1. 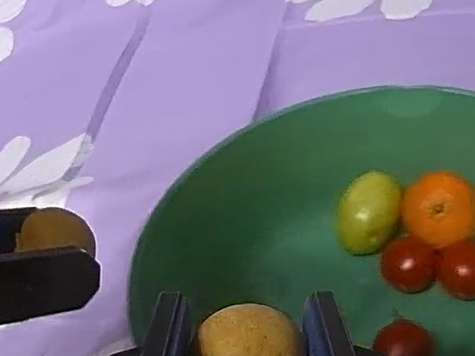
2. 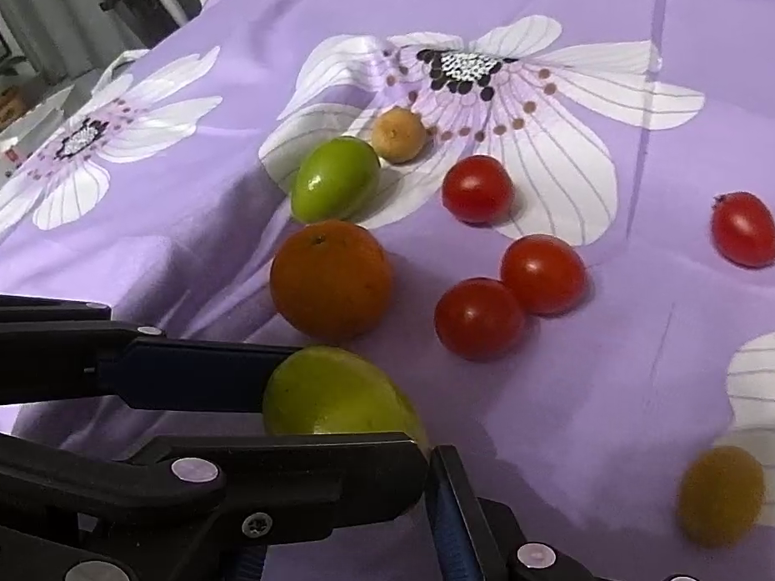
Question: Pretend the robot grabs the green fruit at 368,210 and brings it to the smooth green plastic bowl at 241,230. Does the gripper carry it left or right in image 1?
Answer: left

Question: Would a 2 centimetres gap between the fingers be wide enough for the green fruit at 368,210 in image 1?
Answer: no

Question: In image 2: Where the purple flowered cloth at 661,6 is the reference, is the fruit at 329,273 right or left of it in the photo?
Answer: left

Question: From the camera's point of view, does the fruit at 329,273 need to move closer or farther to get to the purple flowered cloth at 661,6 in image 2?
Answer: farther

